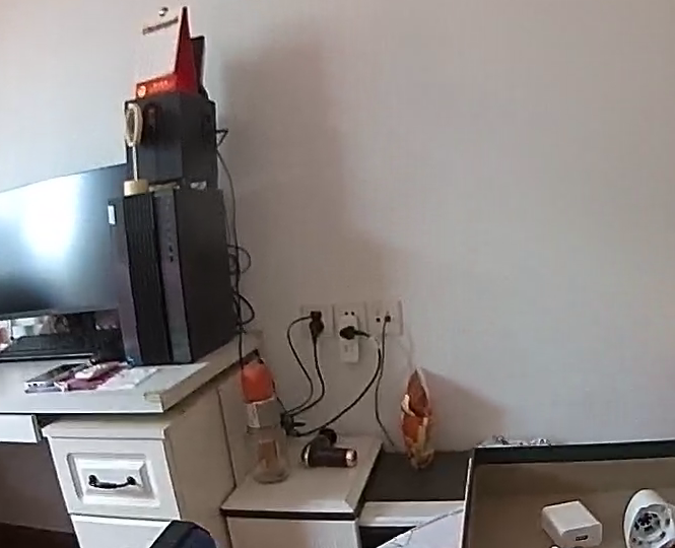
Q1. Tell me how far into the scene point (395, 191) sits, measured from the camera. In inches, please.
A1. 59.3

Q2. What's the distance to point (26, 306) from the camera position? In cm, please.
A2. 160.1

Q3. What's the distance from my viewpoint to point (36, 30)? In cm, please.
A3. 172.4

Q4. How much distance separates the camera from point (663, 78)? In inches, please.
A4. 52.9

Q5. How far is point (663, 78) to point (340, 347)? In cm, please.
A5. 105.4

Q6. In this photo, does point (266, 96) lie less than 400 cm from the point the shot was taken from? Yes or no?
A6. Yes.

